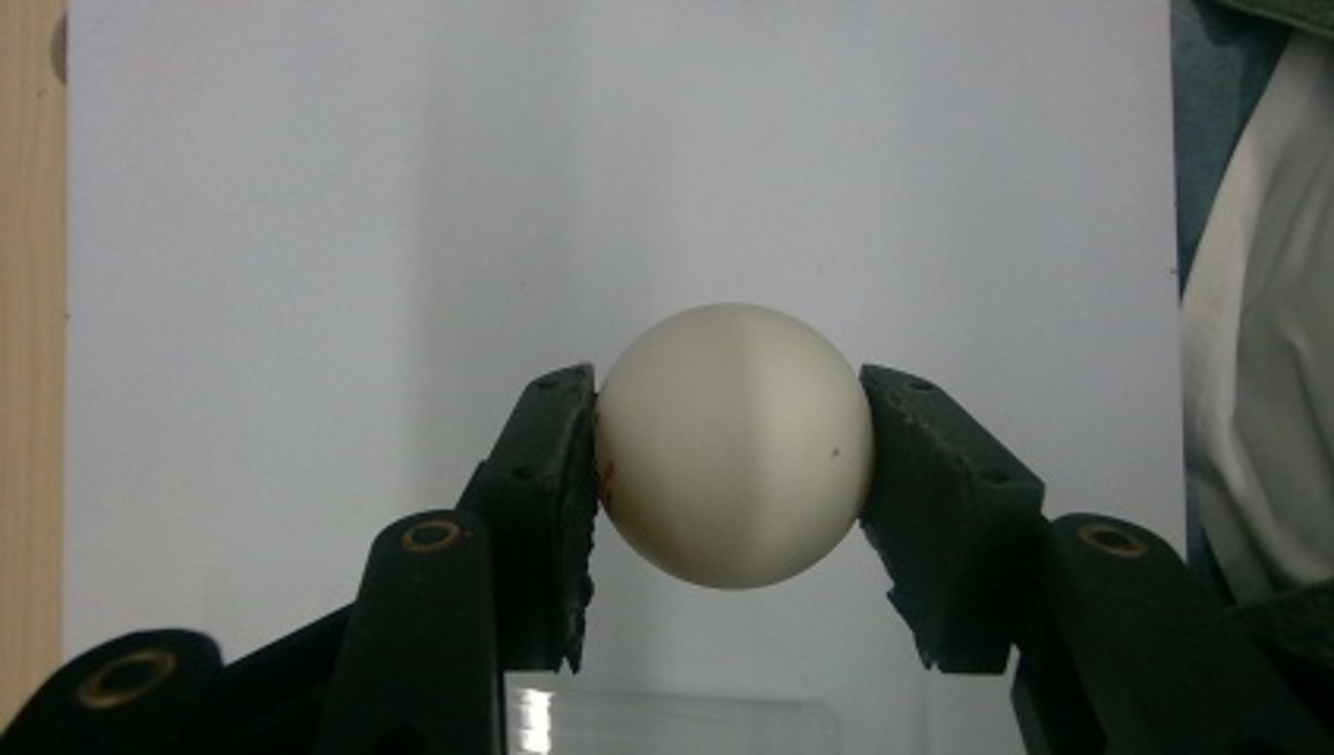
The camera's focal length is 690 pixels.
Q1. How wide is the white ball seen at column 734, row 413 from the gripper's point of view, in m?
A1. 0.033 m

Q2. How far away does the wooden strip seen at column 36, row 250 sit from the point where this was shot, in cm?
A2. 37.7 cm

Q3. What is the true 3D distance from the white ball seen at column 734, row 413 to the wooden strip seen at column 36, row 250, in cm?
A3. 47.4 cm

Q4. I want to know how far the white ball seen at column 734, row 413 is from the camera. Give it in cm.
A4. 7.6 cm

